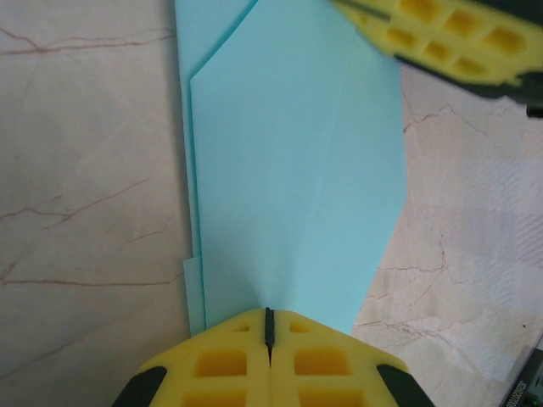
[request] From this vantage point, how far off is point 477,300?
[reply] Approximately 22.2 centimetres.
[request] which one closer to camera, point 496,262 or point 84,15?
[reply] I'd say point 84,15.
[request] Compute the depth of point 233,279 in camera coordinates.
[reply] It's about 8.6 centimetres away.
[request] Which one is more distant from the lens: point 471,247 or point 343,110?
[reply] Looks like point 471,247.
[request] Work out how far point 219,329 is from the camera's viewpoint.
[reply] It's about 7.8 centimetres away.
[request] Give an estimate of the distance between point 496,262 and point 343,110.
[reply] My estimate is 21.1 centimetres.
